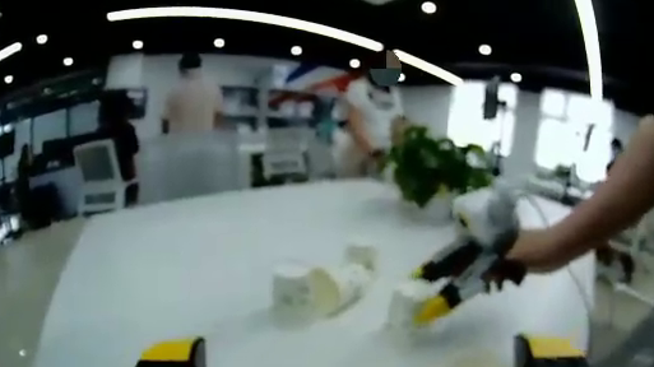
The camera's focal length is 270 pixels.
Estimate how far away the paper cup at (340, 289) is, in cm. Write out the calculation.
Physical span ≈ 6.0 cm
Endpoints: (338, 266), (343, 306)
Span in the image = sqrt((343 - 338)^2 + (306 - 266)^2) = 40 px
Distance = focal length * physical span / span in the image = 270 * 6.0 / 40 = 40.5 cm
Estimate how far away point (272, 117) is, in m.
4.882
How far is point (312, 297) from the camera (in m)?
0.369
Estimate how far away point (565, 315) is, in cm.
39.7
